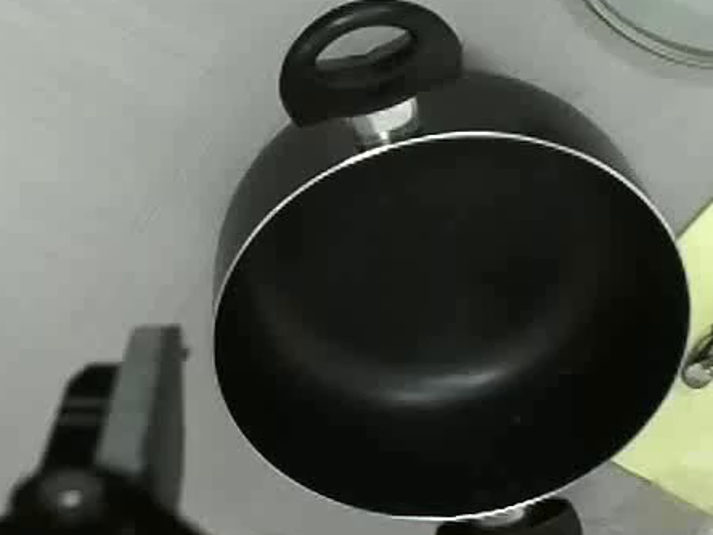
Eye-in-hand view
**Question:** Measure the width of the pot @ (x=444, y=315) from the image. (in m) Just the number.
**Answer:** 0.256

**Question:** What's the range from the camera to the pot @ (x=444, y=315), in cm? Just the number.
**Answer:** 70.9

